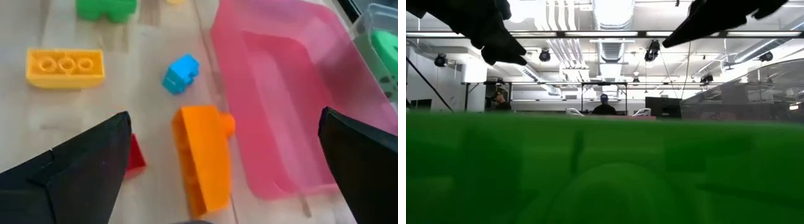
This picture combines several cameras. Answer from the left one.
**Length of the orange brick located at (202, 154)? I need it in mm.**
It comes to about 92 millimeters.

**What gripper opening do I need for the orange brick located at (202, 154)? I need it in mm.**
The orange brick located at (202, 154): about 47 millimeters.

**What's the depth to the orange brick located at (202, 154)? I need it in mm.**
Approximately 244 millimeters.

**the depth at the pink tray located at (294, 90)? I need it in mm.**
The pink tray located at (294, 90) sits about 383 millimeters away.

